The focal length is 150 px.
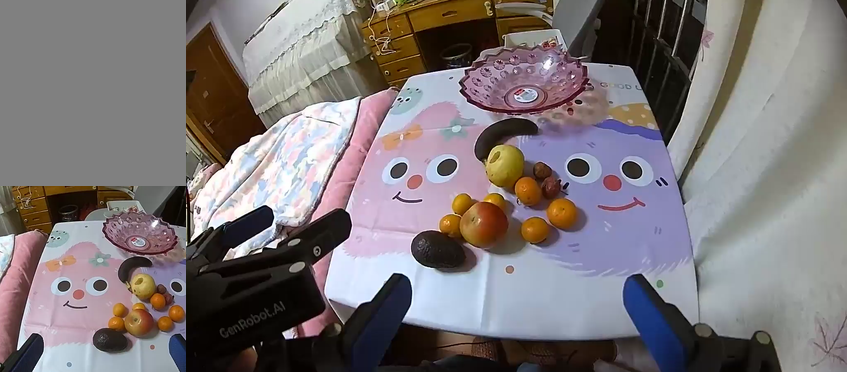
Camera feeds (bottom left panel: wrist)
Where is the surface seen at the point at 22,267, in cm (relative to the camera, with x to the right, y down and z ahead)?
(-36.7, -6.3, 72.4)

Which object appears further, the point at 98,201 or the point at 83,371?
the point at 98,201

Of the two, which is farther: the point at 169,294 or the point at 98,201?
the point at 98,201

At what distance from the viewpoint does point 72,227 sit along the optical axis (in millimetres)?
655

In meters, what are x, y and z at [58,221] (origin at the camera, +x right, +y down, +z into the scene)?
(-0.408, -0.675, 1.655)

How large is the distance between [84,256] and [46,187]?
108.2cm

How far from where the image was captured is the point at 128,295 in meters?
0.42

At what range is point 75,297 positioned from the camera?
1.424 feet

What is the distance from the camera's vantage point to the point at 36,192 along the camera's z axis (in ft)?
3.90

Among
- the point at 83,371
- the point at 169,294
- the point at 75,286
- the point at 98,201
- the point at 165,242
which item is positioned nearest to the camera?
the point at 83,371

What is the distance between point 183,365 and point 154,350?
0.952 ft

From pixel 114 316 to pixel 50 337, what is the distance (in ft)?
0.59

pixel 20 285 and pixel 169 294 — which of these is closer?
pixel 169 294

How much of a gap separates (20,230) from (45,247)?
1.22m

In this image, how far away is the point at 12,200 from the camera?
1279 millimetres

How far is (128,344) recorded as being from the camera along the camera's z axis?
0.34 m

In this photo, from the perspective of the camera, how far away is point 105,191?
1.20 meters

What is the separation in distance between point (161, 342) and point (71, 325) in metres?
0.24

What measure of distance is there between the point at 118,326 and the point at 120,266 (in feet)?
0.65

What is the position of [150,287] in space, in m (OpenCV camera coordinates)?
(0.146, 0.020, 0.366)

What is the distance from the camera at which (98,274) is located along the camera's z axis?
479 millimetres

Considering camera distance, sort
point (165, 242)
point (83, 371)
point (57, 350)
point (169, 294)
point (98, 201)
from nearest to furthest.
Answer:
1. point (83, 371)
2. point (57, 350)
3. point (169, 294)
4. point (165, 242)
5. point (98, 201)

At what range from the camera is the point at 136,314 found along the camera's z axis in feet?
1.07
